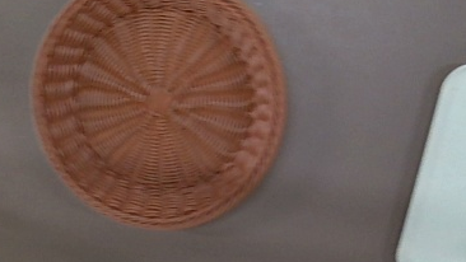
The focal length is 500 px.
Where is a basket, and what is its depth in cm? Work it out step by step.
Pixel: (159, 89)
Edge pixels: (67, 6), (252, 190)
Span in pixels = √((252 − 67)² + (190 − 6)²) = 261 px
Actual span ≈ 29.2 cm
Distance from the camera = focal length × actual span / span in pixels = 500 × 29.2 / 261 = 55.9 cm
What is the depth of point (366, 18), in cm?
56.2
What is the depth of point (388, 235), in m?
0.61
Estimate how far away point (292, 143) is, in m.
0.60
